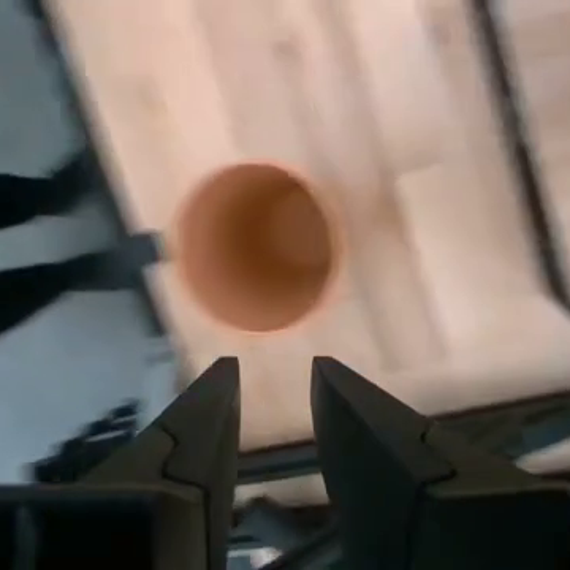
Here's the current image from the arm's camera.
the orange cup at <255, 247> depth (from camera): 13.3 inches
